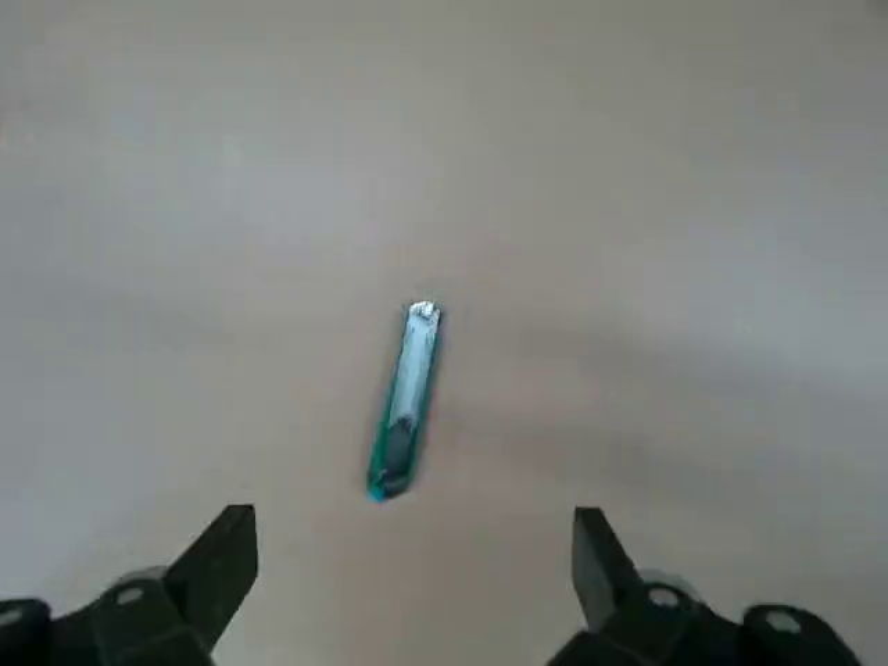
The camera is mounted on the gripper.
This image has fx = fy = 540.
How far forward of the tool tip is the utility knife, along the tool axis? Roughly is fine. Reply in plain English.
The utility knife: 28cm.

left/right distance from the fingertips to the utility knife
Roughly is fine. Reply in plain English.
3cm to the left, approximately.

